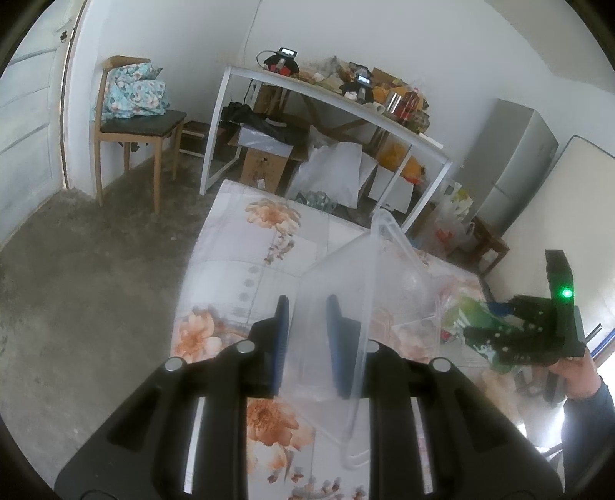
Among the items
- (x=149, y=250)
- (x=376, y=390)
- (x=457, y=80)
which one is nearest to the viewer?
(x=376, y=390)

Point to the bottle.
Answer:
[469,314]

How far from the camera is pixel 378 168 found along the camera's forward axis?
187.0 cm

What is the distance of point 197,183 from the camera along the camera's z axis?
127.0 centimetres

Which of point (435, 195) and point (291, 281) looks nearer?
point (291, 281)

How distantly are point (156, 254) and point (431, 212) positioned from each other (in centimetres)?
183.6

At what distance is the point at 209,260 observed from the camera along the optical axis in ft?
1.106

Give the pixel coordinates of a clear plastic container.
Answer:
[369,292]

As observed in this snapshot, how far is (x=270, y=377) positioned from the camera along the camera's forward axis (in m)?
0.069

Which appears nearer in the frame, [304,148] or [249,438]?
[249,438]

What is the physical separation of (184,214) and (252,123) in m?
0.571

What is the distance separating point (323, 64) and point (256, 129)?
725 millimetres

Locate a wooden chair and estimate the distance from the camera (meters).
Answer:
(130, 127), 0.681 meters

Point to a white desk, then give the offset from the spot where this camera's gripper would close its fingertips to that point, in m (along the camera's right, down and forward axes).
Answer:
(331, 100), offset (0.094, -0.653, 0.735)

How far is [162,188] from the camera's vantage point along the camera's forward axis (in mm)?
1116

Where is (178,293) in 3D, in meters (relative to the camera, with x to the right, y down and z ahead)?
(-0.463, 0.166, 0.743)

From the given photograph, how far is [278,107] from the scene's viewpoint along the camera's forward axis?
174.8cm

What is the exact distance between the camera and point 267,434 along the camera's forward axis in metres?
0.171

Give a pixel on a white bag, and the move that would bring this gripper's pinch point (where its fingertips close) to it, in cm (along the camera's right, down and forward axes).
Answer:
[331,173], offset (14.8, -52.1, 139.1)

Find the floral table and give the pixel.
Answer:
(238, 269)

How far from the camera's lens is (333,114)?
182.7cm

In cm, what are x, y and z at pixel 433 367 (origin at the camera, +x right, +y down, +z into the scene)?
(4.3, 4.2, 6.7)

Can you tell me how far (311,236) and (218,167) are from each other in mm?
1299
